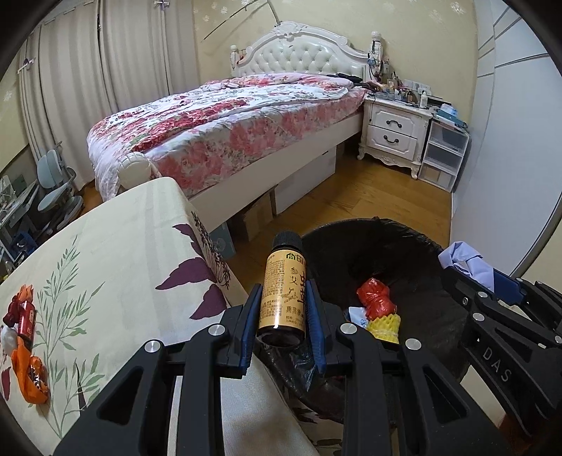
The real width of the yellow-labelled bottle is roughly 0.022 m.
The actual distance between the yellow-labelled bottle located at (281, 310) and the white nightstand located at (395, 128) is close to 1.734 m.
Along the camera's viewing axis, the yellow-labelled bottle is 0.097 m out.
Depth-wise, of the white nightstand located at (395, 128) and the floral quilt located at (200, 135), the nearer is the floral quilt.
